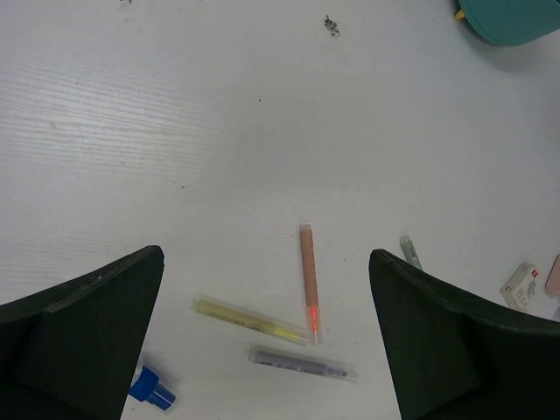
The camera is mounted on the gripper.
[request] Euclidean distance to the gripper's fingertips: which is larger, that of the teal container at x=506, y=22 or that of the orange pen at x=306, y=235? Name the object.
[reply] teal container
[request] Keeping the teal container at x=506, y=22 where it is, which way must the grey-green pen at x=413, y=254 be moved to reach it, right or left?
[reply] right
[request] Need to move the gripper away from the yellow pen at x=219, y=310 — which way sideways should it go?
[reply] right
